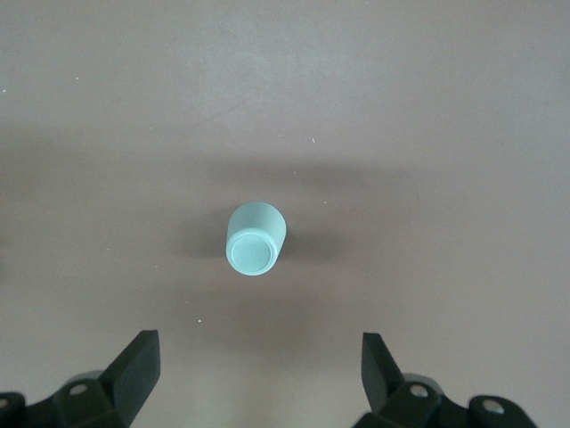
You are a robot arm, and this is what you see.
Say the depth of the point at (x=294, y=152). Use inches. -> Around 16.8 in
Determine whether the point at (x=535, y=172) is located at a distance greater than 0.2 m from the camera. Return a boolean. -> True
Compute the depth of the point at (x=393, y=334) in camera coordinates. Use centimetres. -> Around 50.6 cm
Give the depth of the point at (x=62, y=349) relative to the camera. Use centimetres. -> Around 50.8 cm
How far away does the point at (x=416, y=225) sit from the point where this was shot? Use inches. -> Around 18.0 in
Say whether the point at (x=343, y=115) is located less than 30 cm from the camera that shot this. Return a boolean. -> False
